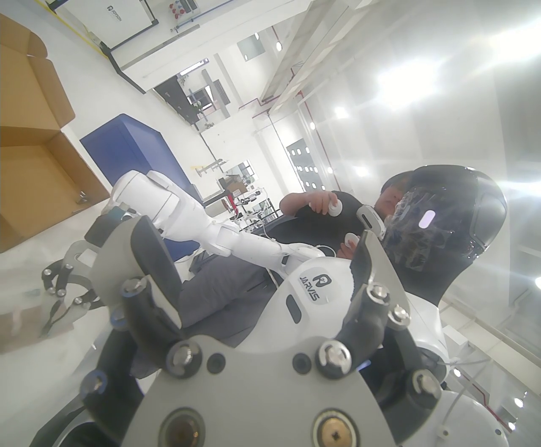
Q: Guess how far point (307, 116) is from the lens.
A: Close to 6.471 metres.
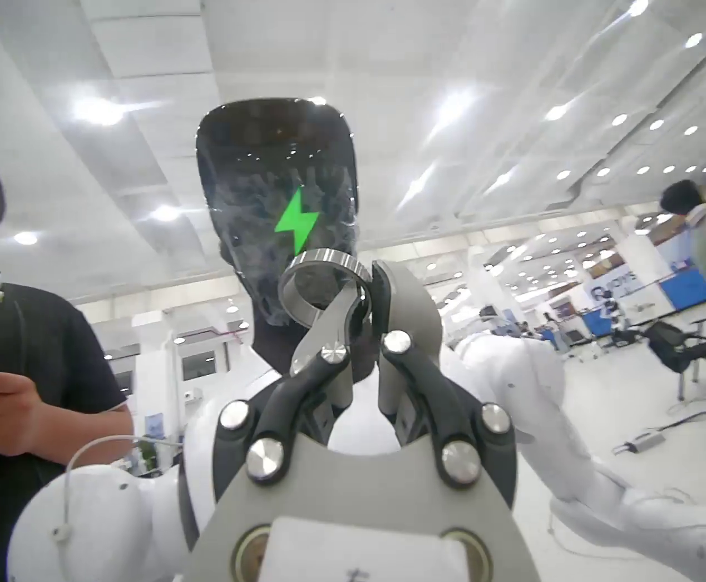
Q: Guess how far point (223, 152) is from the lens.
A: Close to 0.234 metres.
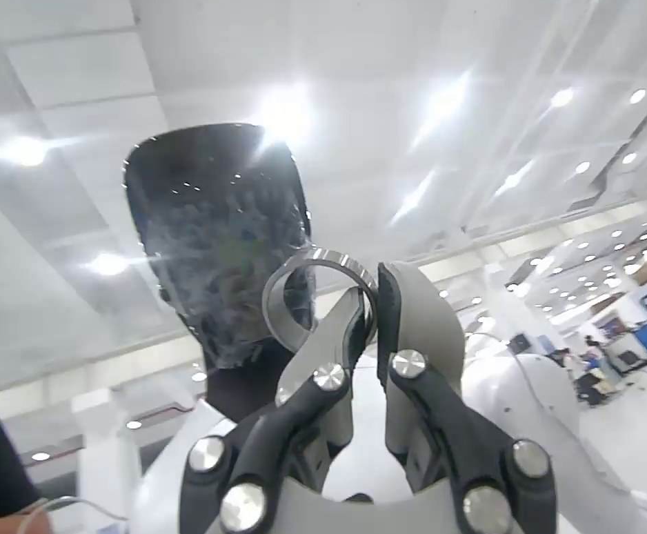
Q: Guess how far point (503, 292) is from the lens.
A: Close to 5.578 metres.
